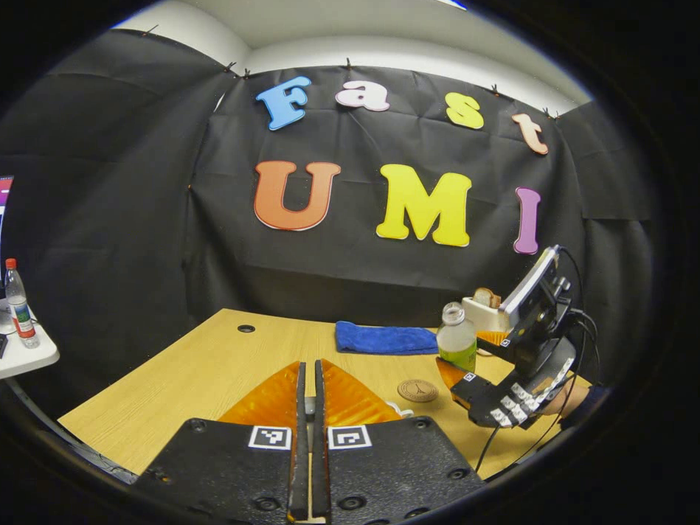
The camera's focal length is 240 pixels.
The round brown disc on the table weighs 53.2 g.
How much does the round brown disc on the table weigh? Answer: It weighs 53.2 g.
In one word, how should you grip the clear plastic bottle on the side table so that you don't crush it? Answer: Gently
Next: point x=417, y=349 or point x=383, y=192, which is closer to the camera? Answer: Point x=417, y=349 is the nearer one.
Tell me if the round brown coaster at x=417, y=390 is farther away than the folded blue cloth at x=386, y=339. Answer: No
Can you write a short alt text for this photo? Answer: A black gripper with orange fingers faces a wooden table in front of a dark backdrop with colorful letters.
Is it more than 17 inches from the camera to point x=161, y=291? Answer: Yes
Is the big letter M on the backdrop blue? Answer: No, the letter M is yellow.
